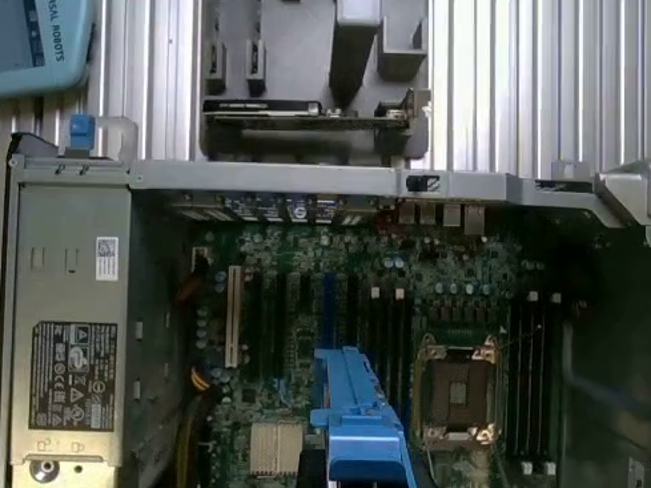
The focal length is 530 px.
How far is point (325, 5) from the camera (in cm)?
47.2
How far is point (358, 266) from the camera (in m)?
0.460
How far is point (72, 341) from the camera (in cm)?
30.9
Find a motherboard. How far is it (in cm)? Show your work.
Pixel: (451, 314)
Endpoints: (191, 367), (551, 359)
Size in pixels = √((551 - 191)² + (367 - 359)²) = 360 px
Real size ≈ 31.3 cm
Distance from the camera = focal length × real size / size in pixels = 530 × 31.3 / 360 = 46.1 cm
